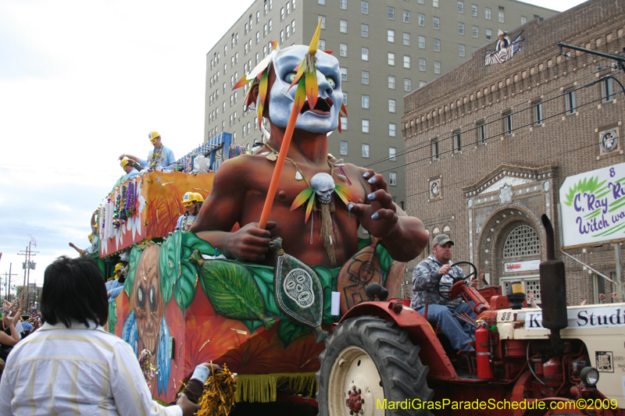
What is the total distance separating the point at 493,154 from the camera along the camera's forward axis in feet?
89.8

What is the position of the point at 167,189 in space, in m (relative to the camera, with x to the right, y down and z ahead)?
(-1.66, -0.21, 6.52)

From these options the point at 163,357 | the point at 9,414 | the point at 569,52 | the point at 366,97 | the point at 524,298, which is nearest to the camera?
the point at 9,414

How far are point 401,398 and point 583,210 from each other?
10113 mm

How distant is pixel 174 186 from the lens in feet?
21.6

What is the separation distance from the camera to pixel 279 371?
15.8ft

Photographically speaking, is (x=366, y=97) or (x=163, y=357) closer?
(x=163, y=357)

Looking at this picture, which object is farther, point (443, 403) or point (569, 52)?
point (569, 52)

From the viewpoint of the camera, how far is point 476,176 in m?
28.2

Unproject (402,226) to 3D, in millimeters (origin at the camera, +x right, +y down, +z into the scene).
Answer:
(816, 170, 5160)

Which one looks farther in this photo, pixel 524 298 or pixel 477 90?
pixel 477 90

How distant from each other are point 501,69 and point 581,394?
26337 millimetres

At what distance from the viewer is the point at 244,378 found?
4.69m

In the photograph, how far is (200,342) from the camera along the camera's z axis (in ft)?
14.8

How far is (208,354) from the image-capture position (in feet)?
14.7

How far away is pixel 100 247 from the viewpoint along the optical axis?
8.94m

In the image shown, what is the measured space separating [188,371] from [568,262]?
72.3 ft

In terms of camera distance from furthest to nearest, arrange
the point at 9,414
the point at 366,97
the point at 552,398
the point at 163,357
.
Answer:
the point at 366,97, the point at 163,357, the point at 552,398, the point at 9,414

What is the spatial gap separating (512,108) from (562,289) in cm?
2524

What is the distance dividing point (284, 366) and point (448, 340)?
4.58ft

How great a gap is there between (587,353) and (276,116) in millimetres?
3205

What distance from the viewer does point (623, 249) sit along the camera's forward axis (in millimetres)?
22516

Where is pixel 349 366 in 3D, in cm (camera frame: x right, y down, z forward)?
(28, 119, 430)
